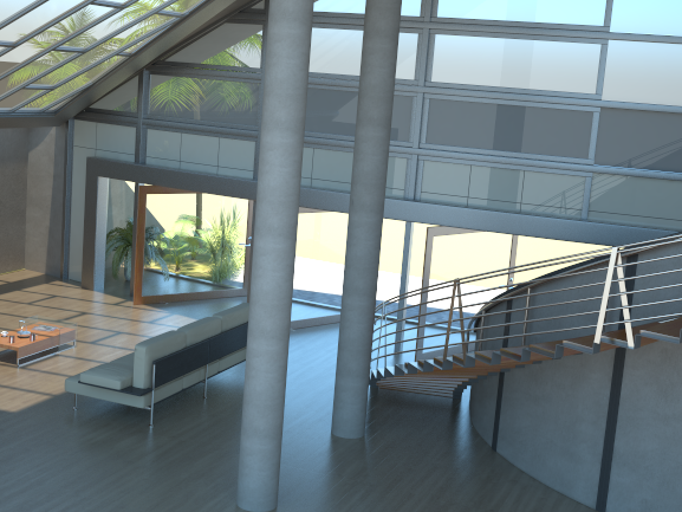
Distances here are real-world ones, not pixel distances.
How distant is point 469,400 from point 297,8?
20.4 ft

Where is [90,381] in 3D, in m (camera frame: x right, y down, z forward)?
(-2.75, 1.37, 11.44)

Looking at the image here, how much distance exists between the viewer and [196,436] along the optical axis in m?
11.3

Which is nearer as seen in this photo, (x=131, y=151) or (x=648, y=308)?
(x=648, y=308)

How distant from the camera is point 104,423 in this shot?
11495mm

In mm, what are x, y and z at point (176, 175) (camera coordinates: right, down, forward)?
(-2625, -1284, 16668)

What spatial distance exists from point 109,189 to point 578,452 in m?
11.9

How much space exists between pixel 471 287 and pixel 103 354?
17.9 feet

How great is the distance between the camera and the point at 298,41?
8864 millimetres

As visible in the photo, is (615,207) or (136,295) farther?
(136,295)

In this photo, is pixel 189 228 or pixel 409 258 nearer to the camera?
pixel 409 258

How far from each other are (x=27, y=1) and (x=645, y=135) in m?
8.11

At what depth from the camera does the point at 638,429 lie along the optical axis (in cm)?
986

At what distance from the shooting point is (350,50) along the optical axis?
15.3m

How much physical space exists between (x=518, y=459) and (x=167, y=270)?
26.4 ft

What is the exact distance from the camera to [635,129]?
1414 centimetres

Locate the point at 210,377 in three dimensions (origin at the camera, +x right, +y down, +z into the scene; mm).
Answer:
(-1681, 1572, 13516)

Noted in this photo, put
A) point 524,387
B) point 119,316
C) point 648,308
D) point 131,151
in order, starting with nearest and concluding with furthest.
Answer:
1. point 648,308
2. point 524,387
3. point 119,316
4. point 131,151

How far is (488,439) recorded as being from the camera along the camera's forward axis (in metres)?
11.9

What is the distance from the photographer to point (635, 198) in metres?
14.3

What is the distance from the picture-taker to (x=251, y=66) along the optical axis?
52.9 ft

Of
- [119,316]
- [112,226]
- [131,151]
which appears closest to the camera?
[119,316]

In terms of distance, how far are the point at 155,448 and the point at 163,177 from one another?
6819mm
